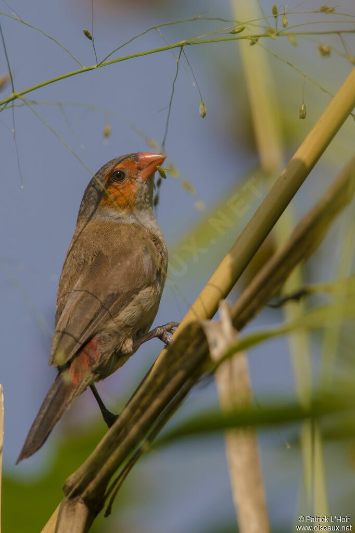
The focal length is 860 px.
the bird at pixel 105,288 grasp width	0.038m
depth of the bird at pixel 105,288	0.258m
the bird at pixel 105,288 length	0.102m
